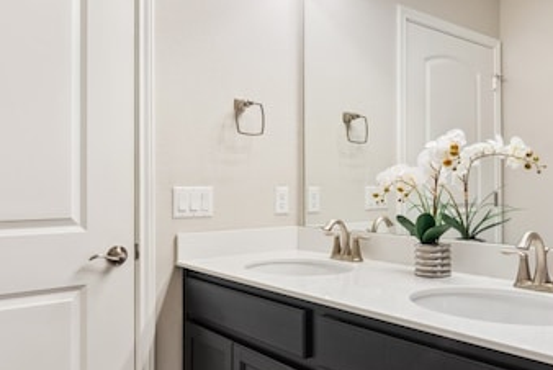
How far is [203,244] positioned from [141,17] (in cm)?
83

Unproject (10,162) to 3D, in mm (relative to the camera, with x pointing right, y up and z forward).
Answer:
(-777, 63, 1655)

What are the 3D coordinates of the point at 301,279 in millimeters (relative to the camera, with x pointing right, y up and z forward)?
(83, -289, 1586)

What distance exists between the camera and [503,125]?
1542mm

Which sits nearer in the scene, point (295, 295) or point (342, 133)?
point (295, 295)

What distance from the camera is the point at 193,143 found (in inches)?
78.4

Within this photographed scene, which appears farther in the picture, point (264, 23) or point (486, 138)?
point (264, 23)

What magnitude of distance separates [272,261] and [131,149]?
63 centimetres

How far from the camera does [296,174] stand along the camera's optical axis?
227cm

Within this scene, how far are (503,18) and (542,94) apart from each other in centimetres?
28

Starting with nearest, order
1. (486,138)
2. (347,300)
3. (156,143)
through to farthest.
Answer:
(347,300) < (486,138) < (156,143)

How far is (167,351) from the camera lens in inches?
76.0

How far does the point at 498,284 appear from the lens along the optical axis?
141 cm

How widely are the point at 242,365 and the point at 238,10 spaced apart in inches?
53.2

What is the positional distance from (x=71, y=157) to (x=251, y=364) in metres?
0.87

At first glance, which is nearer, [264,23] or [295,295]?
[295,295]

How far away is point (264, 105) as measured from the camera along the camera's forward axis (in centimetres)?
218

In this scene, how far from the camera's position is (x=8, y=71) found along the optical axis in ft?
5.43

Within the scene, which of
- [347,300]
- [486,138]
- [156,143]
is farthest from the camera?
[156,143]

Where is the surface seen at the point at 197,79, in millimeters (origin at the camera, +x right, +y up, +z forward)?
(-286, 391, 2005)

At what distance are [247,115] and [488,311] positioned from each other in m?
1.21

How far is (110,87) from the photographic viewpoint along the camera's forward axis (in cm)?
182

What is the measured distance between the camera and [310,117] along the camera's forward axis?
224cm
